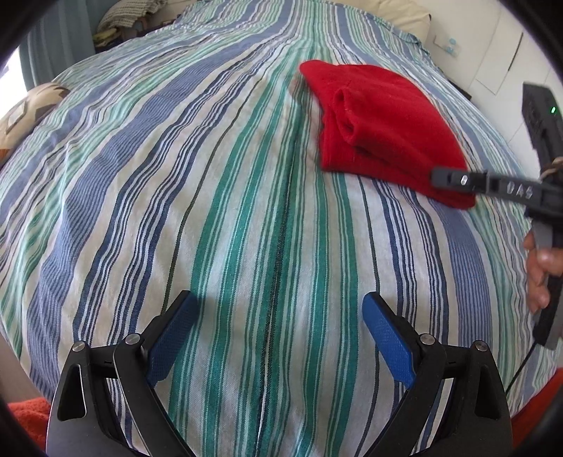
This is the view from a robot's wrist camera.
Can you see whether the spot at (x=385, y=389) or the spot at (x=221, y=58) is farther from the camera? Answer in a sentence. The more distant is the spot at (x=221, y=58).
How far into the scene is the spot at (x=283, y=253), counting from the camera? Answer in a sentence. It's 0.121 m away.
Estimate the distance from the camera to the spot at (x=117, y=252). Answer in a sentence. The spot at (x=117, y=252) sits about 0.107 m away.
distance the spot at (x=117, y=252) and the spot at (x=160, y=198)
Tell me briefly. About 0.046 m.
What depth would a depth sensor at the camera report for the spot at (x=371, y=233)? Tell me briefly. Depth: 0.135 m.
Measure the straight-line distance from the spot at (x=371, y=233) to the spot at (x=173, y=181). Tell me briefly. About 0.139 m.
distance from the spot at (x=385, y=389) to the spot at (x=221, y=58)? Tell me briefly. Looks like 0.463 m.
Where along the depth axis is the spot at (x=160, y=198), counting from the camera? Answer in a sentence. Its depth is about 0.129 m.
